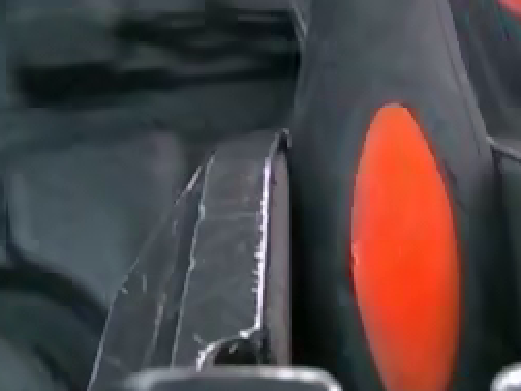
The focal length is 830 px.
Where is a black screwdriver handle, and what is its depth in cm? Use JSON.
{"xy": [389, 141], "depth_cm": 8.2}
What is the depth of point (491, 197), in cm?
8.4
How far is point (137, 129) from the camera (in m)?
0.17
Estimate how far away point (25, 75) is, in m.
0.18
